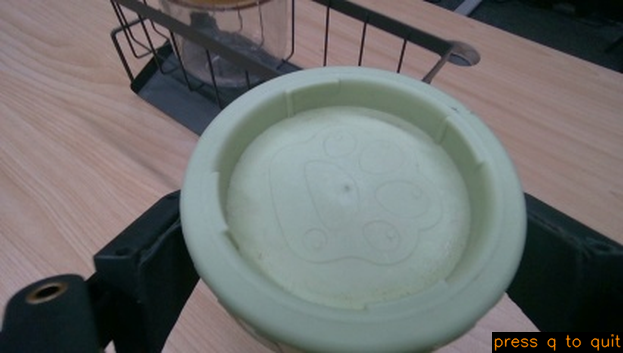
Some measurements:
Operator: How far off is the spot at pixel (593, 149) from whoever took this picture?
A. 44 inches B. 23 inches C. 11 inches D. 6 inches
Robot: C
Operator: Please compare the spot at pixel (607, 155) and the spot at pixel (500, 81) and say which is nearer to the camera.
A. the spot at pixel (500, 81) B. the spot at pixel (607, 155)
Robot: B
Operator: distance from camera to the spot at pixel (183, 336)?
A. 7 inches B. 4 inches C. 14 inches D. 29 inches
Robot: A
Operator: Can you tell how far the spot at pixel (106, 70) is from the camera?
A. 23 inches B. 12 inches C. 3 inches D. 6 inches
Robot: B
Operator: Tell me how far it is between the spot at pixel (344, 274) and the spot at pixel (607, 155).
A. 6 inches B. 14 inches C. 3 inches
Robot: B
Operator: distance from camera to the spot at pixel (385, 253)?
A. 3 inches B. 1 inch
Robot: A
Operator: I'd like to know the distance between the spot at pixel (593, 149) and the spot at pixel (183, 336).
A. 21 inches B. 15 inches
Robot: B
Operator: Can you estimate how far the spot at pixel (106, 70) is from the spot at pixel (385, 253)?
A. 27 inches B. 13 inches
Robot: B
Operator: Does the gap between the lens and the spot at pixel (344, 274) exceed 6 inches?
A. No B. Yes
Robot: A
